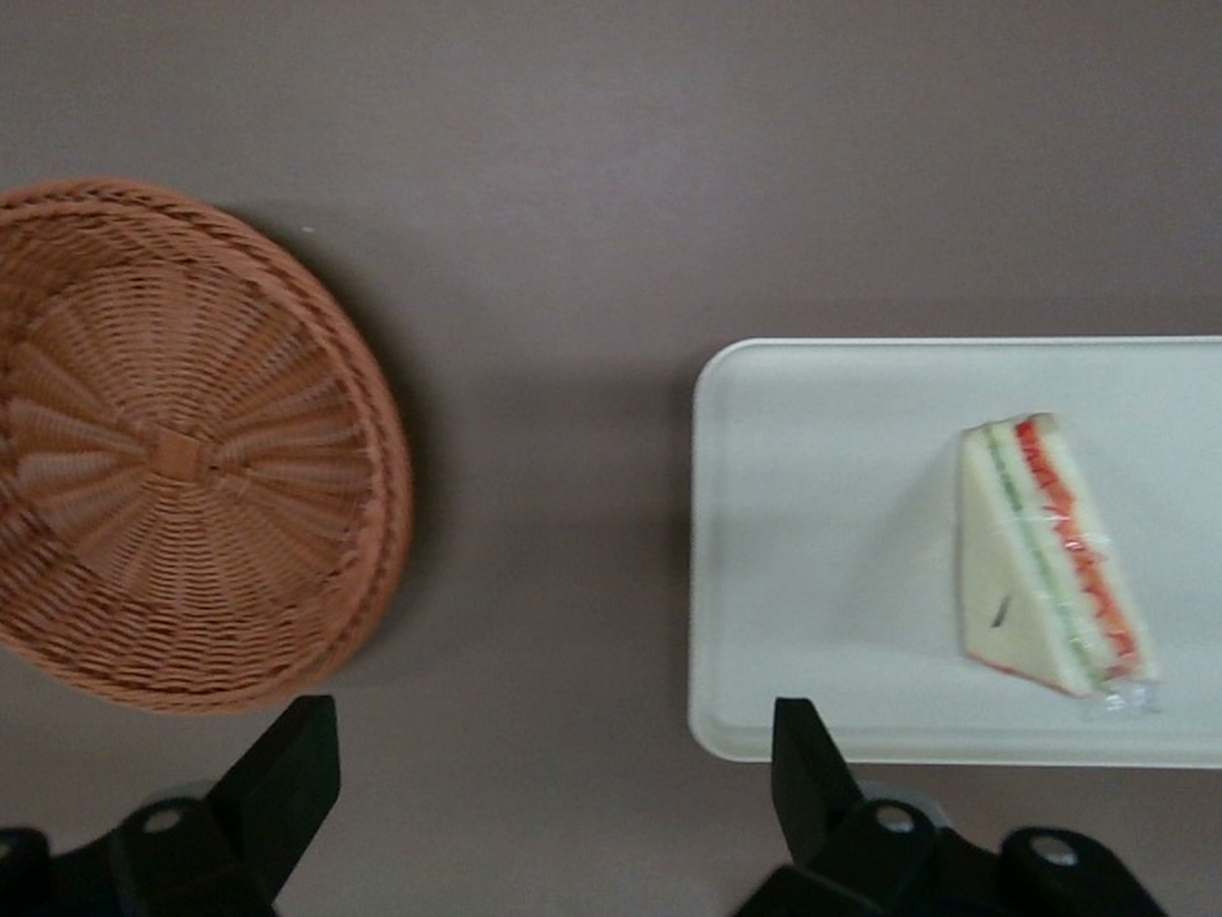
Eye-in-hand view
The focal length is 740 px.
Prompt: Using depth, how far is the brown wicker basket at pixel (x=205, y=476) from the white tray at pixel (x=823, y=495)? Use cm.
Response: 36.1

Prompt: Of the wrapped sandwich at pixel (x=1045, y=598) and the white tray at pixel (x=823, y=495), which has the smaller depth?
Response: wrapped sandwich

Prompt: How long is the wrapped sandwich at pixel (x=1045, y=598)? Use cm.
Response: 14.5

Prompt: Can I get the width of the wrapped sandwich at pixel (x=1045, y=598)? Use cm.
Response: 8.7

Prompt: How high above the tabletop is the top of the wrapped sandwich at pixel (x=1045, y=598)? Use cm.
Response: 10.5

